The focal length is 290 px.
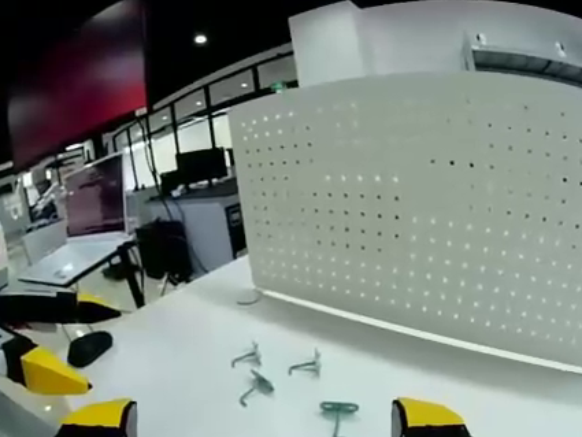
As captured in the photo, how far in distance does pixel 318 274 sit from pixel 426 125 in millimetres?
295

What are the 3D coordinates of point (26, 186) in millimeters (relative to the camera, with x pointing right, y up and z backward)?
(-4977, 909, -3823)

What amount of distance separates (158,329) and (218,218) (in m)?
1.917

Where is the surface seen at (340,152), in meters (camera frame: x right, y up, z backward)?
(0.071, 0.095, -0.405)

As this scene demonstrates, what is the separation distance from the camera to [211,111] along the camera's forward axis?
4.507 metres

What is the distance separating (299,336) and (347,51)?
8.800ft

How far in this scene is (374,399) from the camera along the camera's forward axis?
0.924 feet

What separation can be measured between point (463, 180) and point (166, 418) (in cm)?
46.7

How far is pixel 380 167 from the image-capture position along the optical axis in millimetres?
376

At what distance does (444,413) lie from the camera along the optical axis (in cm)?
8.0

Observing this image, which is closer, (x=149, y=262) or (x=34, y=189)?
(x=149, y=262)

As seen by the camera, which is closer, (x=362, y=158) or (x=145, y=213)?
(x=362, y=158)

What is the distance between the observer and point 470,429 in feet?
0.679

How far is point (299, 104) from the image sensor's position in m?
0.421

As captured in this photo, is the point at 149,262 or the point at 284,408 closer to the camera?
the point at 284,408

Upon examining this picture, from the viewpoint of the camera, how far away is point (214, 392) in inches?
12.26

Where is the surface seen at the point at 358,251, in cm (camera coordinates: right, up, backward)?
(10.1, -4.7, -42.6)

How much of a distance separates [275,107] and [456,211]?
1.010 feet

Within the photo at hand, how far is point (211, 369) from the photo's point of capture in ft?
1.170

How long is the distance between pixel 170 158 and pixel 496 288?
5.475m

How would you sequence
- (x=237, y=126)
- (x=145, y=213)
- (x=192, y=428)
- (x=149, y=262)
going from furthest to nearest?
(x=145, y=213)
(x=149, y=262)
(x=237, y=126)
(x=192, y=428)

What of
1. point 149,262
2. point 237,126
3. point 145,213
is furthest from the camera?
point 145,213

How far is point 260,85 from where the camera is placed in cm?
389.3
